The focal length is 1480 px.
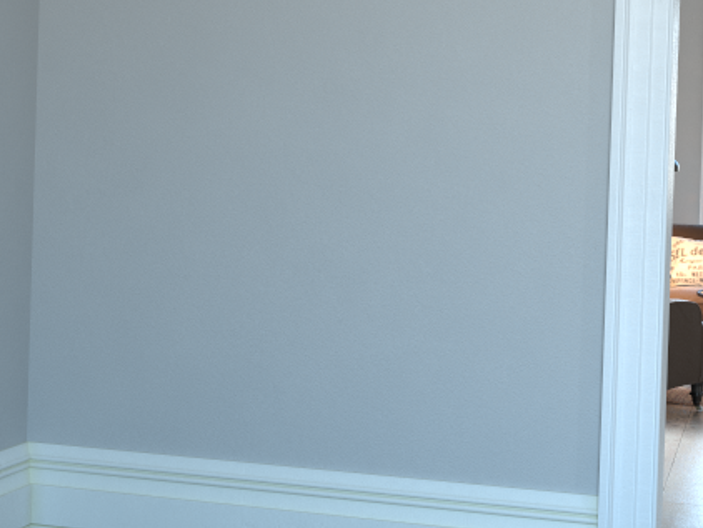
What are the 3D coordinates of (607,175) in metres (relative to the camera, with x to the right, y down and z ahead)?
(0.61, -0.21, 3.54)

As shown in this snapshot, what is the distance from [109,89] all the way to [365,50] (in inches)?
27.9

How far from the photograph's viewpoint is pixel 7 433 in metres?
3.89

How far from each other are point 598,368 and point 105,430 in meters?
1.31

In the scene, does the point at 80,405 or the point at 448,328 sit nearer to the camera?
the point at 448,328

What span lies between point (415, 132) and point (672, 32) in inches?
26.0

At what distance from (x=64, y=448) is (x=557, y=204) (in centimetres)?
147

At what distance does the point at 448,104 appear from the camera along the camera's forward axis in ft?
11.9

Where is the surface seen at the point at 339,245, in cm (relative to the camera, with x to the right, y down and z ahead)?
(-3, -5, 373)

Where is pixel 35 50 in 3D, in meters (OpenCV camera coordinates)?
(-0.85, -0.57, 3.92)

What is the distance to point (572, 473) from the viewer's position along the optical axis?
3.60m

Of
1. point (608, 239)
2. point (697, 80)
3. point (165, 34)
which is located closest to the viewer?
point (608, 239)

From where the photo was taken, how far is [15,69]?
3.82 m

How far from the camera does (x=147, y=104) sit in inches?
152

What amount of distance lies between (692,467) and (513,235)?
8.45ft

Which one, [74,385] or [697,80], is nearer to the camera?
[74,385]

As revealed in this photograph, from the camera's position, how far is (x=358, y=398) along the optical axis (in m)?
3.74

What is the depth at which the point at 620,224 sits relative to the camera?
3501 millimetres

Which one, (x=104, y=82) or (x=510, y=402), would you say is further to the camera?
(x=104, y=82)

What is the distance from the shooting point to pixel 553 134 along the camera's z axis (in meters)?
3.57

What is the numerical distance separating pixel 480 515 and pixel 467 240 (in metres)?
0.67

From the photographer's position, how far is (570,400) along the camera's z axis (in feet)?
11.8

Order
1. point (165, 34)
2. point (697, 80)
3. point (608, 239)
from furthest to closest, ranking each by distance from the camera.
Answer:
point (697, 80)
point (165, 34)
point (608, 239)
